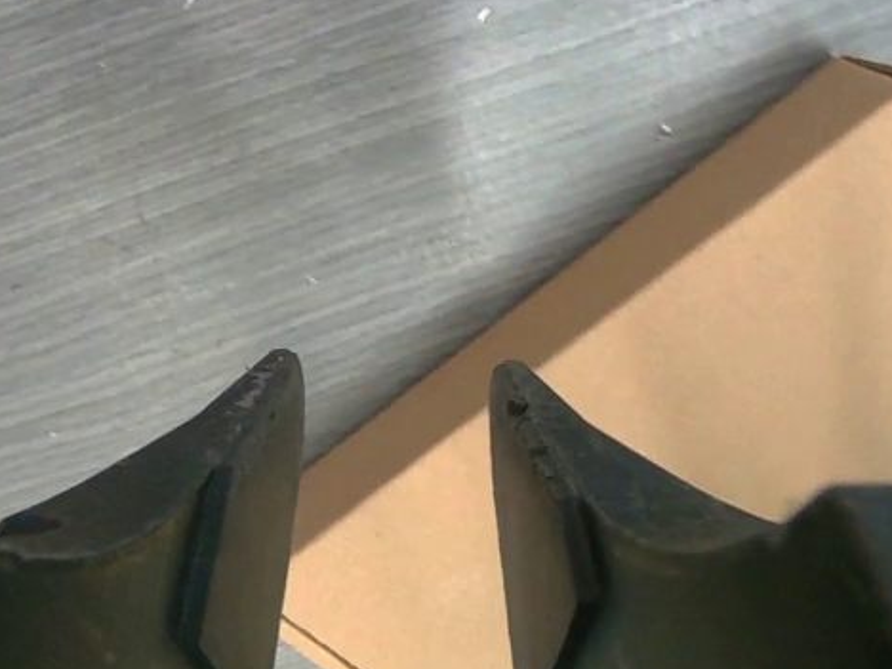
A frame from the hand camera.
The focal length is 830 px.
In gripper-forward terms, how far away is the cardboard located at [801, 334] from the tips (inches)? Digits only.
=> 1.2
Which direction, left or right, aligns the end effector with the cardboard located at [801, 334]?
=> right
